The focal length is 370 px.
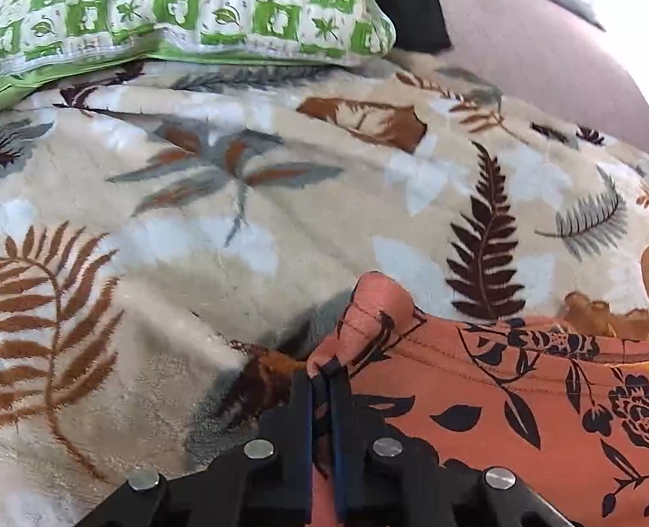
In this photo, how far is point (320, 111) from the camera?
314 mm

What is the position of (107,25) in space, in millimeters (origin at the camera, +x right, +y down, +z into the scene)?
(-200, -228, 245)

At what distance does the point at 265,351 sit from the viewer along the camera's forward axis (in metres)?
0.16

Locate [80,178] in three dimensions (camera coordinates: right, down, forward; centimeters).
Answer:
(-18.6, -6.8, 23.0)

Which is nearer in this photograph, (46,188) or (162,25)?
(46,188)

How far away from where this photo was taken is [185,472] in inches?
4.95

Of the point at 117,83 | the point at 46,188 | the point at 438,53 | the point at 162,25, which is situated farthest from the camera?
the point at 438,53

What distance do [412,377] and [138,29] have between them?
36.4cm

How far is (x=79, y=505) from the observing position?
0.10 meters

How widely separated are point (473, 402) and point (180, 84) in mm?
365

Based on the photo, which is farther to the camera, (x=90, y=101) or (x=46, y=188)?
(x=90, y=101)

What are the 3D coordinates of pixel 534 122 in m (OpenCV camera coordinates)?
(0.297, -0.201, 0.427)

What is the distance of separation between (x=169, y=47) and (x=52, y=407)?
13.30 inches

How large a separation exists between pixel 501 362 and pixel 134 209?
233 millimetres

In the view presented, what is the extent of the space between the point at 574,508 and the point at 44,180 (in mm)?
404

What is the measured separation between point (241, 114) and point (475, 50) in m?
0.35

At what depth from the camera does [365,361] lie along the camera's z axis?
5.56 inches

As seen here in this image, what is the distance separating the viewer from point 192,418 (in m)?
0.14

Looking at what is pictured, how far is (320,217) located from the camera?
9.39 inches

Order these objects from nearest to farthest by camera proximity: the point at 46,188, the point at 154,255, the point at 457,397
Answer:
the point at 457,397, the point at 154,255, the point at 46,188

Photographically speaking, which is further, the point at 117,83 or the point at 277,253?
the point at 117,83

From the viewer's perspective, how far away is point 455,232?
25.6 centimetres

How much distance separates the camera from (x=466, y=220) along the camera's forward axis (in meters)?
0.27
